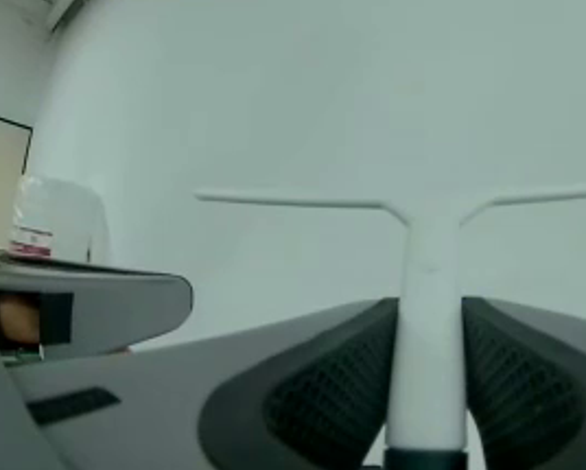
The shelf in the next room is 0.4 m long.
Of pixel 563,73 and the spot at 429,315, which has the smaller depth? -> The spot at 429,315
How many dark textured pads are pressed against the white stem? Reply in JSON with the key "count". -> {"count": 2}
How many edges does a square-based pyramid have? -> Eight edges
distance from the spot at 429,315 to pixel 563,73? No need to be exact. -> 15 inches
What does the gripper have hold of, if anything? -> It is holding a white T-shaped object by its stem.
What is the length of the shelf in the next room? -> 0.4 m
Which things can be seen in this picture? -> A white T-shaped object, grey gripper parts with dark textured pads, a pale wall and a whitish plastic-looking item at the left.
